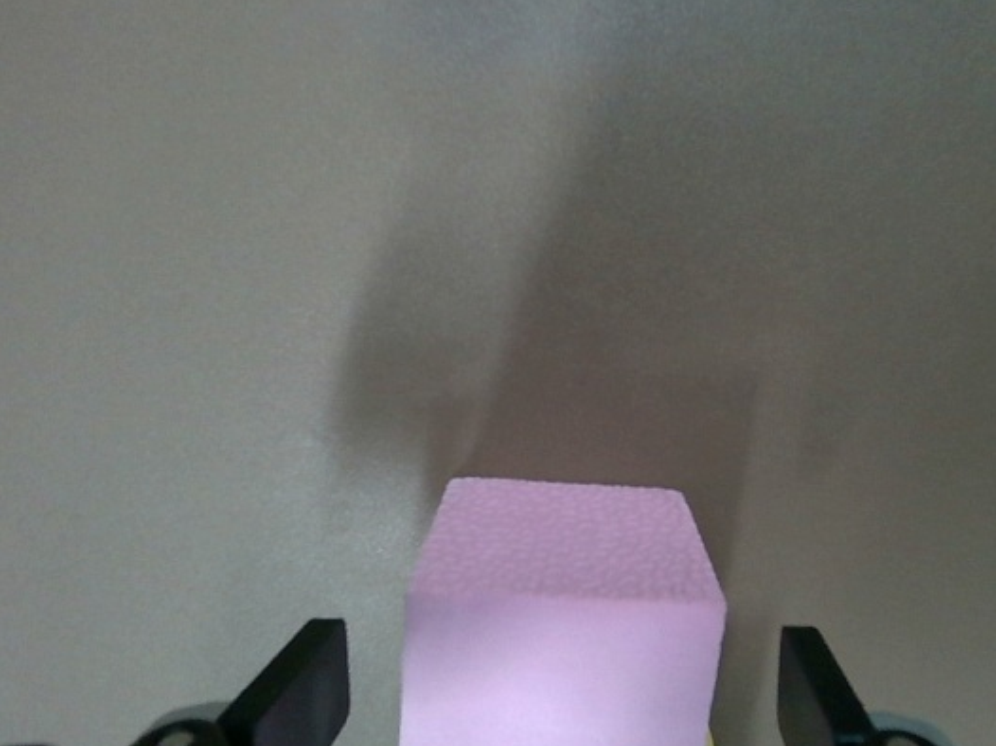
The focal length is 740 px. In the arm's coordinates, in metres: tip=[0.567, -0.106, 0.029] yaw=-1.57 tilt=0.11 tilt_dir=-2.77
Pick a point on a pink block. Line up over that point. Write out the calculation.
Pink block: pixel (565, 644)
Where the gripper would land: (563, 664)
Gap right in the image ≈ 0.001 m
Gap up in the image ≈ 0.020 m
Image right, in the arm's axes = (cos(yaw), sin(yaw)) = (cos(-1.57), sin(-1.57)) = (0.001, -1.000)
Image up, in the arm's axes = (-sin(yaw), cos(yaw)) = (1.000, 0.001)
Move = gap right × image right + gap up × image up = 0.001 × (0.001, -1.000) + 0.020 × (1.000, 0.001) = (0.020, -0.001) m
New position = tip + move = (0.567, -0.106) + (0.020, -0.001) = (0.587, -0.107) m
Length of the move = √(0.020² + (-0.001)²) = 0.02002 m
Already lined up (within 0.02 m)? 0.02002 ≥ 0.02, so no
